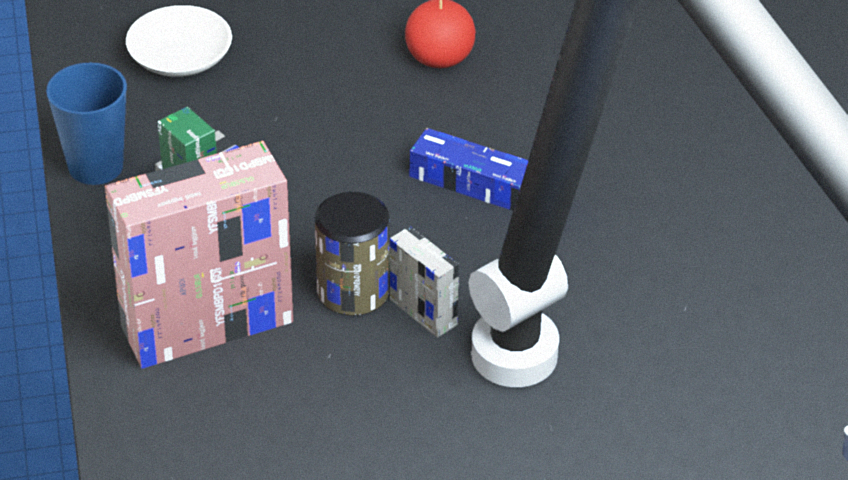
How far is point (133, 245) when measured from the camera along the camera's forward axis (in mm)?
2208

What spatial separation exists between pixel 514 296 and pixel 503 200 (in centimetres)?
27.8

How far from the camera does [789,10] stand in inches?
108.06

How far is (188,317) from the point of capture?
2303mm

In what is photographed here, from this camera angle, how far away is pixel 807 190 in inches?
99.21

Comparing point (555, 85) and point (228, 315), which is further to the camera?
point (228, 315)

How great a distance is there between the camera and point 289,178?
99.49 inches

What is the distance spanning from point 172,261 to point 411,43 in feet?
1.672

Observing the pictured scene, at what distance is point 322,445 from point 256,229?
21.7 cm

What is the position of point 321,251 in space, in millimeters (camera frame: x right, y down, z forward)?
(-102, 11, 2333)

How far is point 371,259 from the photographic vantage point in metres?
2.326

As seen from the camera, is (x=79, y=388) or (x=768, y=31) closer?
(x=768, y=31)

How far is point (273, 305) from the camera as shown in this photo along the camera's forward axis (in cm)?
234.3

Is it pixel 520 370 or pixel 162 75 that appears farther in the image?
pixel 162 75

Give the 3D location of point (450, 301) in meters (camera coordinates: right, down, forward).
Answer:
(0.026, 0.061, 2.337)

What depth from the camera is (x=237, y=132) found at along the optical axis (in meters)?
2.581

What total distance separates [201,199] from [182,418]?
0.725 feet
